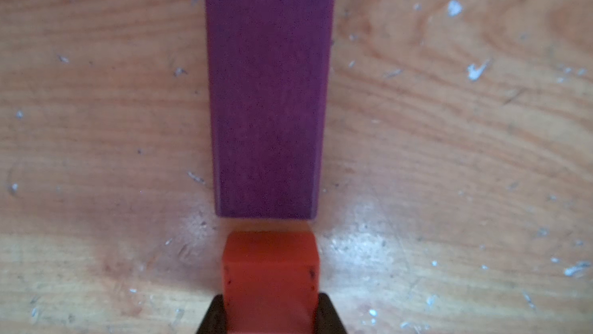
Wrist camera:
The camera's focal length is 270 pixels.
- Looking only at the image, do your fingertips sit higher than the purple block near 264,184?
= no
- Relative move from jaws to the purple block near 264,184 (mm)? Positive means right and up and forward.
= [-2, 49, -1]
